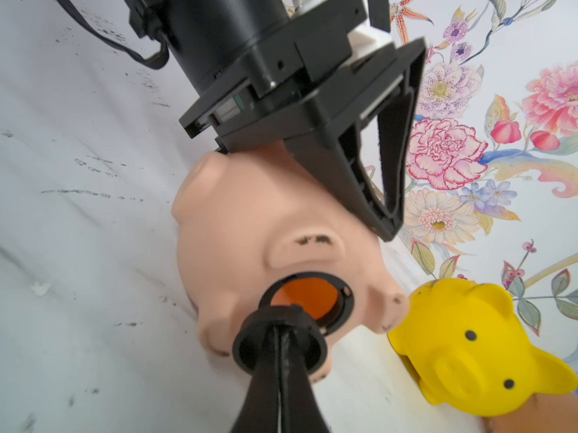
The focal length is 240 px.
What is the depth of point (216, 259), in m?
0.094
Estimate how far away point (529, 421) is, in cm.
23.8
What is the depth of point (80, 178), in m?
0.138
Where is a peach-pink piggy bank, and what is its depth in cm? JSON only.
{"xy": [272, 245], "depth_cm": 8.5}
